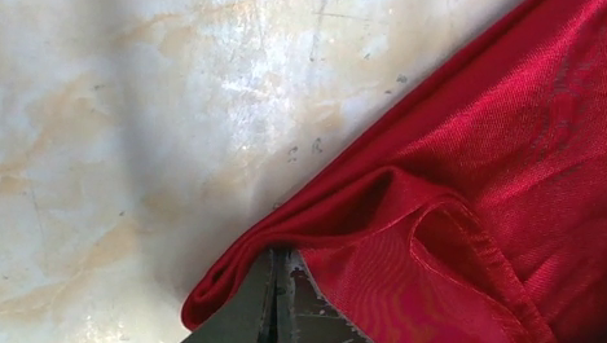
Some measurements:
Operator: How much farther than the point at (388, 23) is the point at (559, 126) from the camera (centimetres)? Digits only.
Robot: 3.8
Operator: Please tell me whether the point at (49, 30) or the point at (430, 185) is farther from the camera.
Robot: point at (430, 185)
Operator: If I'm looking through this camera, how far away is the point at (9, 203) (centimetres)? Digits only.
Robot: 11.6
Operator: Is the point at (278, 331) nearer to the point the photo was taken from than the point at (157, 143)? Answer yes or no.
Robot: Yes
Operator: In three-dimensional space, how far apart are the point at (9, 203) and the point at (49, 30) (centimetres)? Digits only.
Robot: 3.8
